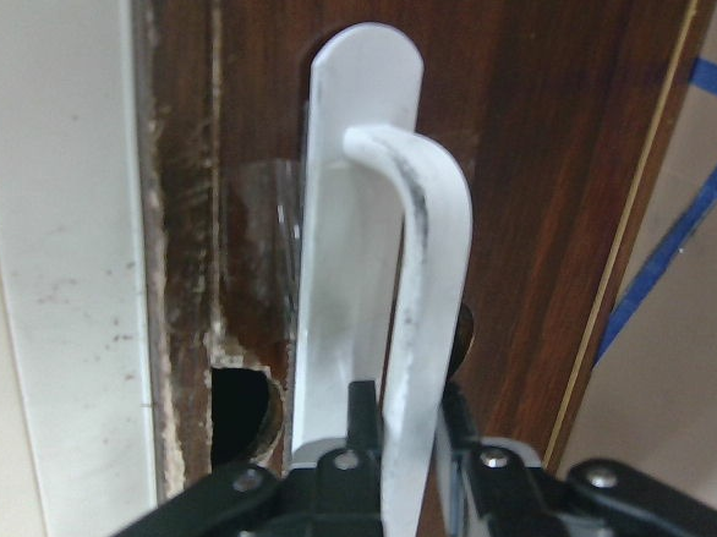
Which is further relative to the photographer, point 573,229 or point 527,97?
point 573,229

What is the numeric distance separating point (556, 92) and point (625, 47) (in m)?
0.035

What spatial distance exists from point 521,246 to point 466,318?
0.105ft

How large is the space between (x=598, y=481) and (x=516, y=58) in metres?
0.114

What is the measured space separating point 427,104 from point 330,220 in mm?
42

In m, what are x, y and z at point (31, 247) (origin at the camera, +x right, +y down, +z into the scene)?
(-0.064, -0.004, 0.112)

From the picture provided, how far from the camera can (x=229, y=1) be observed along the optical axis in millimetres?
109

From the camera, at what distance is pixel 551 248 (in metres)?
0.212

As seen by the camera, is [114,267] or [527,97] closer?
[114,267]

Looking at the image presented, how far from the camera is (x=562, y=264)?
22.1 cm

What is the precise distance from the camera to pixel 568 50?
17.3 centimetres

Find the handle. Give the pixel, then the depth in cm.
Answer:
(422,263), 11.6 cm

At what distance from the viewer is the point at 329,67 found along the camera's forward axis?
0.392ft

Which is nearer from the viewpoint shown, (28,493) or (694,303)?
(28,493)

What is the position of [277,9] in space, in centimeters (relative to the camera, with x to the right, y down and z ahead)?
(-1.6, -5.1, 11.4)

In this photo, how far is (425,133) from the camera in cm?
15.2

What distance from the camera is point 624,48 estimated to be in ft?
0.620

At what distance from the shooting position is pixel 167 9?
103 mm
